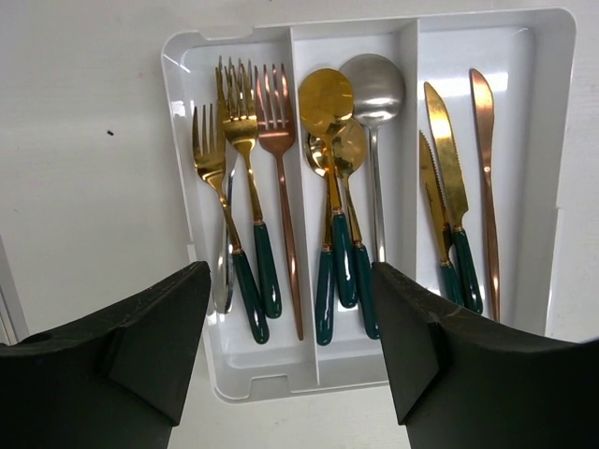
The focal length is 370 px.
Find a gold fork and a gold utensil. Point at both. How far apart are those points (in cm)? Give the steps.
Gold fork: pixel (240, 123), depth ≈ 25.6 cm
Gold utensil: pixel (481, 91), depth ≈ 27.0 cm
Gap across the image ≈ 17.9 cm
Depth gap = 27.0 − 25.6 = 1.4 cm
Distance = √(gap across the image² + depth gap²) = √(17.9² + 1.4²) = 18.0 cm
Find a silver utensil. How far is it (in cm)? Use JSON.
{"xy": [375, 79], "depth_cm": 25.3}
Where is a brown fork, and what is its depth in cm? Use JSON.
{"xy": [273, 111], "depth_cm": 25.6}
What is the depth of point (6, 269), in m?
0.289
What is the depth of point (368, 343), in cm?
32.1
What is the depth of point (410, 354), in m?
0.095
